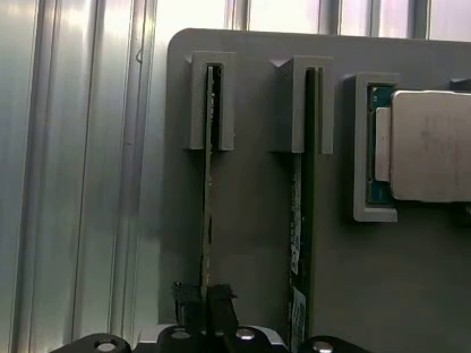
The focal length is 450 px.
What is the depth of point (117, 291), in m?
0.18
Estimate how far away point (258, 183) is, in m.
0.18
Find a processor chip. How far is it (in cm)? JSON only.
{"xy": [437, 145], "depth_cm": 17.1}
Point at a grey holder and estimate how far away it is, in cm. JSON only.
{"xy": [256, 241], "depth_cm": 17.9}
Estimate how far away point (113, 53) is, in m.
0.19
